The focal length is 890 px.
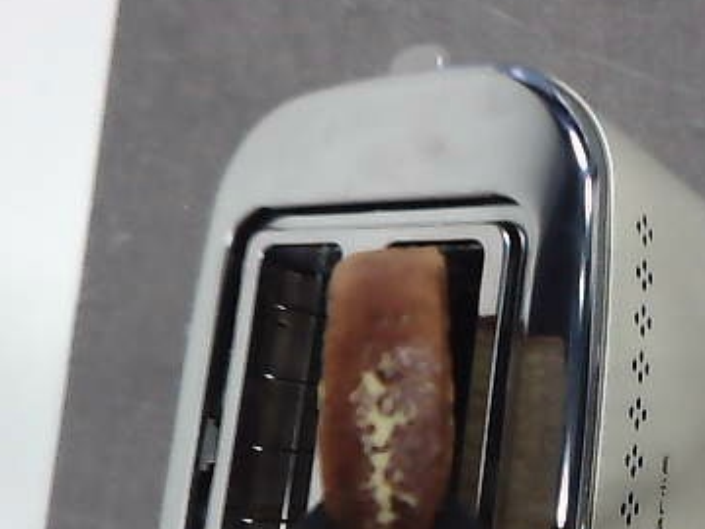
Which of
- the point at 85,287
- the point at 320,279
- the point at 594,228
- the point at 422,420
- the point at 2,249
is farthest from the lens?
the point at 85,287

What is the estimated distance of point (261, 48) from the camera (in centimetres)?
61.0

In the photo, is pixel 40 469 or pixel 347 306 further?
pixel 40 469

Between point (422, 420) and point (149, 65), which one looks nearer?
point (422, 420)

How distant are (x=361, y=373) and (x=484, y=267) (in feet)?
0.487

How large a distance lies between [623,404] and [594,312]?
0.095 feet

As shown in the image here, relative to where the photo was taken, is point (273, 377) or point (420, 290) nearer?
point (420, 290)

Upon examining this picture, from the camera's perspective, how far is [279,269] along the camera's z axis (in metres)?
0.316

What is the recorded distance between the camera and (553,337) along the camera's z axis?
23.6 centimetres

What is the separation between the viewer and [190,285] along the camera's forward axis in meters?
0.609

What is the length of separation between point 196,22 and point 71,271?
20.6 centimetres

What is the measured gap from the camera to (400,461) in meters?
0.109

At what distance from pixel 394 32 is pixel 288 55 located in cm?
8.5

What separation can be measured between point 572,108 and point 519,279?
5.1 cm

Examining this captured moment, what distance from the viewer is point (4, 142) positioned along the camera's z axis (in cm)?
64.8

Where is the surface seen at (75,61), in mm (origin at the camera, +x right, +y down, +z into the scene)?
(-208, -152, 696)

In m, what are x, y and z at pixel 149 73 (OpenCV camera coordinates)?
(-0.151, -0.142, 0.684)

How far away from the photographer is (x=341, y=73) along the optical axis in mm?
558

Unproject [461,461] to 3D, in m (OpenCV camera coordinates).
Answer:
(0.030, 0.055, 0.243)

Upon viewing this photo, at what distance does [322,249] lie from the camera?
300mm

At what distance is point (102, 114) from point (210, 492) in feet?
1.527

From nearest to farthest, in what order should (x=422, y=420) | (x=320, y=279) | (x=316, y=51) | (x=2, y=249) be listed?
(x=422, y=420), (x=320, y=279), (x=316, y=51), (x=2, y=249)

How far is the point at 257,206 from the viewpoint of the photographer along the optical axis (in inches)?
12.62
